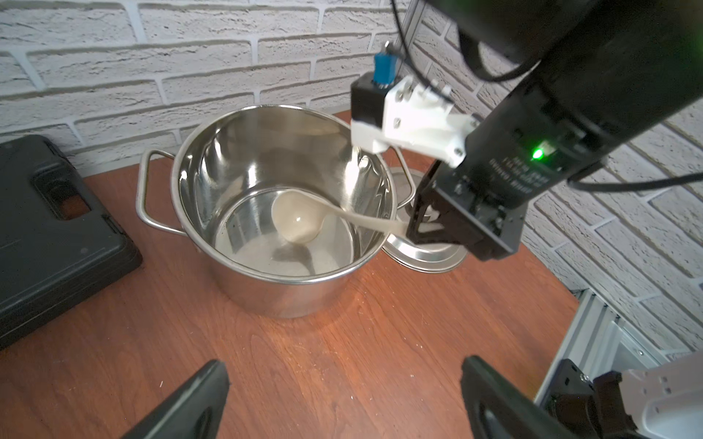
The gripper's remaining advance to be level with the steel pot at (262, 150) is 34.8 cm.
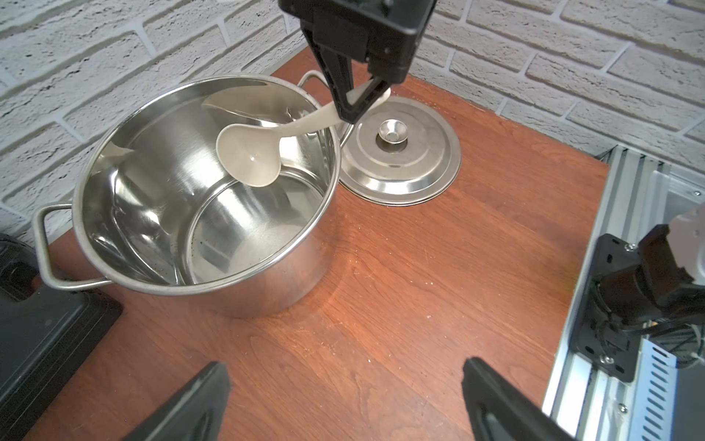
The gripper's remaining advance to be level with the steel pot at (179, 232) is 26.2 cm.
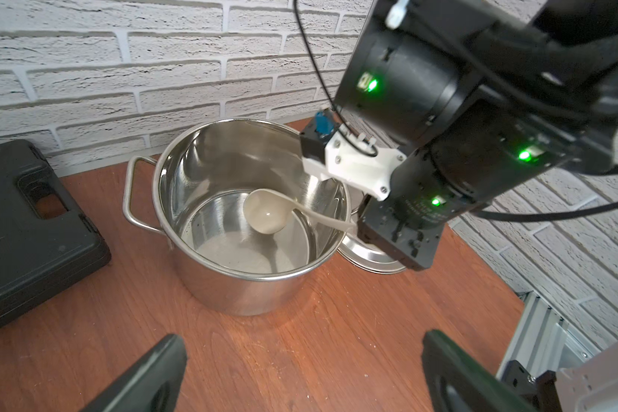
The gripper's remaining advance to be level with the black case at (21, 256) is 18.0 cm.
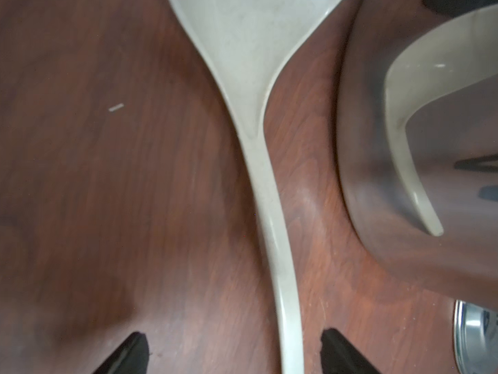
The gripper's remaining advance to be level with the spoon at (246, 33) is 7.0 cm.
